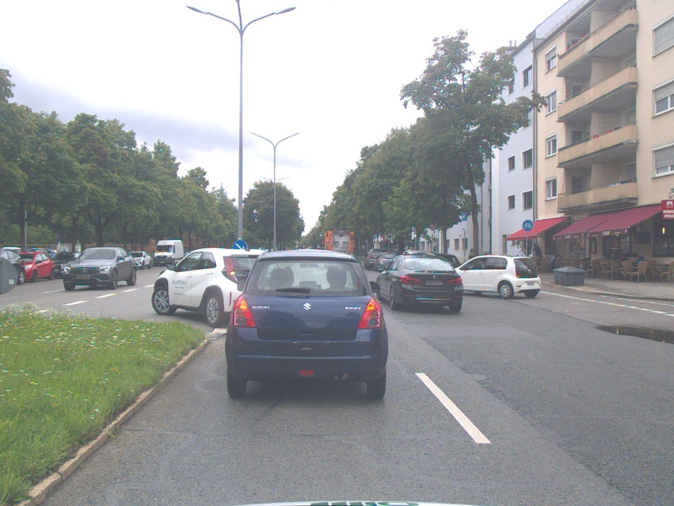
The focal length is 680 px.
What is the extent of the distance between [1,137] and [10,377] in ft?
92.0

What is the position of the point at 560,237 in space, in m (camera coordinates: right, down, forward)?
(12.41, -0.84, 37.87)

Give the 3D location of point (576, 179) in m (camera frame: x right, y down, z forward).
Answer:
(16.04, -4.71, 45.75)

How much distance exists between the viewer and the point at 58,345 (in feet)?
27.0

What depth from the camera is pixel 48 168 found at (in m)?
39.2

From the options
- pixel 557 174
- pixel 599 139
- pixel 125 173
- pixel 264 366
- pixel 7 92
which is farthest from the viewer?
pixel 125 173

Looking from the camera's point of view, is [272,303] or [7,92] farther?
[7,92]

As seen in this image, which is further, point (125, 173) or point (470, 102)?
point (125, 173)

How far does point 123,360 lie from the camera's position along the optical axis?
23.9 ft

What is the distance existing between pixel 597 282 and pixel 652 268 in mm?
3061

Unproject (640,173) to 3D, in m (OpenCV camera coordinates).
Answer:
(14.99, -3.75, 33.70)

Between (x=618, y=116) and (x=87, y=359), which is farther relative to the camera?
(x=618, y=116)

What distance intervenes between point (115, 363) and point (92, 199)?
43544mm

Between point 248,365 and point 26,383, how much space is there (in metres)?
1.97

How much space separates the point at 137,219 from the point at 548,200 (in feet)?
128

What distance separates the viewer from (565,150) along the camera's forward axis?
41.8 meters

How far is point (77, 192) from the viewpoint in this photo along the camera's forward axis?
40.7 m

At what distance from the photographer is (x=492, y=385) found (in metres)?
7.85

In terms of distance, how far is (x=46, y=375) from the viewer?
22.1 feet

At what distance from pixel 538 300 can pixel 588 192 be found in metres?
18.7

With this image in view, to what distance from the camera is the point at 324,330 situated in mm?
6679

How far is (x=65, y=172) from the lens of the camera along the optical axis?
41041mm

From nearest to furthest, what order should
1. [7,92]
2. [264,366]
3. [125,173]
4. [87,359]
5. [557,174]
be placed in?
[264,366], [87,359], [7,92], [557,174], [125,173]
